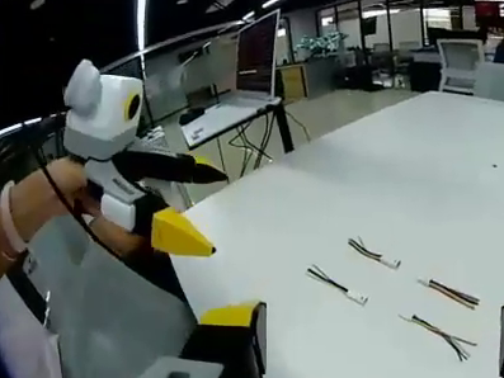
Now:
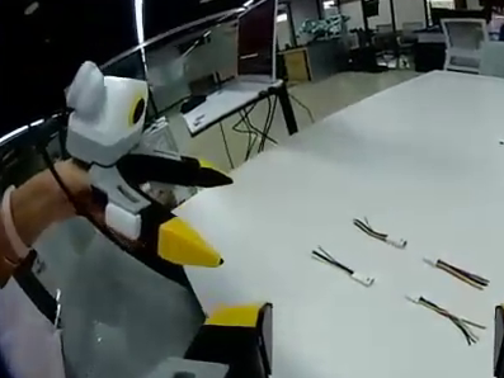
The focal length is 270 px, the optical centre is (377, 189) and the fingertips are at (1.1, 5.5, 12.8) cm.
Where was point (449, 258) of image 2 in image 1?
[441, 278]
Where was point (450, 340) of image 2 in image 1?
[442, 358]
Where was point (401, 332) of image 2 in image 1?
[394, 350]
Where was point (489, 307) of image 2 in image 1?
[483, 321]
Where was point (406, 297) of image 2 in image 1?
[399, 315]
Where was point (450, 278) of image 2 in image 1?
[441, 297]
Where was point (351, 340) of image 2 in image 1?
[344, 356]
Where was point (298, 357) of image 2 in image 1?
[293, 372]
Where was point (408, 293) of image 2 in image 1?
[401, 312]
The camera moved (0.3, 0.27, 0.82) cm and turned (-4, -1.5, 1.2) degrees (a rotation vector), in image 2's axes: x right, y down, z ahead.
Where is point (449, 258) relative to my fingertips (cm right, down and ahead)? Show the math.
Same point in image 1: (441, 278)
Lens distortion: small
Corrected for the turn = (441, 278) rotated by (4, 1.5, -1.2) degrees = (449, 257)
Disparity in y = 257 - 258 = -1 px, too small to triangulate
Depth ~ 31.9 cm
Right of the camera ~ 8.9 cm
Down from the camera ~ 8.6 cm
Offset = (right, down, depth) - fingertips = (8.9, 8.6, 31.9) - (1.1, 5.5, 12.8) = (7.8, 3.1, 19.1) cm
Between the fingers? no
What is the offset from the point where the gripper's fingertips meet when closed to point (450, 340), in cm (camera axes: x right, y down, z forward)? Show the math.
Same point in image 1: (442, 358)
Lens distortion: too large to triangulate
Depth ~ 23.4 cm
Right of the camera ~ 7.3 cm
Down from the camera ~ 15.2 cm
Offset = (right, down, depth) - fingertips = (7.3, 15.2, 23.4) - (1.1, 5.5, 12.8) = (6.2, 9.7, 10.6) cm
Between the fingers? no
